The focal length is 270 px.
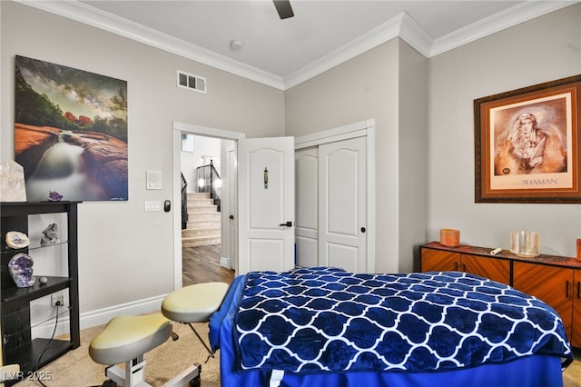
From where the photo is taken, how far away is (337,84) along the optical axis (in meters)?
3.54

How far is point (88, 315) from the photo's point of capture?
2674mm

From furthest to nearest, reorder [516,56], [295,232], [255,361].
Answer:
[295,232]
[516,56]
[255,361]

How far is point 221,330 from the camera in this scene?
1.24 m

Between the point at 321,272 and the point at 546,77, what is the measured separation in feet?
9.16

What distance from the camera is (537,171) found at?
2547mm

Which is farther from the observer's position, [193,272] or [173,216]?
[193,272]

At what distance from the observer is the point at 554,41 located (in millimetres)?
2463

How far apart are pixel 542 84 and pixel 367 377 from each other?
9.95ft

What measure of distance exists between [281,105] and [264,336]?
3.78m

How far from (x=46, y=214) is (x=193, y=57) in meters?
2.35

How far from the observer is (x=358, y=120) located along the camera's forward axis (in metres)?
3.28

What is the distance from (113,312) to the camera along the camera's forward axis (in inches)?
111

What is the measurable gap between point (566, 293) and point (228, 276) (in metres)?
4.02

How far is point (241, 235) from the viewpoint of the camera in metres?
3.76

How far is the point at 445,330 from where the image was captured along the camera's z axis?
1245 mm

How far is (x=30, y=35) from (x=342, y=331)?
11.5 ft

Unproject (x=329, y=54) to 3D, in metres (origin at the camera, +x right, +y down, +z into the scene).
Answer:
(0.50, -1.81, 3.49)

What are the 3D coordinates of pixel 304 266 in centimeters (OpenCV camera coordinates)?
(21, 111, 406)

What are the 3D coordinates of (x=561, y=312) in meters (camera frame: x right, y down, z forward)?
(2.18, 0.95, 2.15)

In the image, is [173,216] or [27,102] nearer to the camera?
[27,102]

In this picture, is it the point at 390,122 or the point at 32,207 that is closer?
the point at 32,207

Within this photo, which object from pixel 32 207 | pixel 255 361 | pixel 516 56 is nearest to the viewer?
pixel 255 361
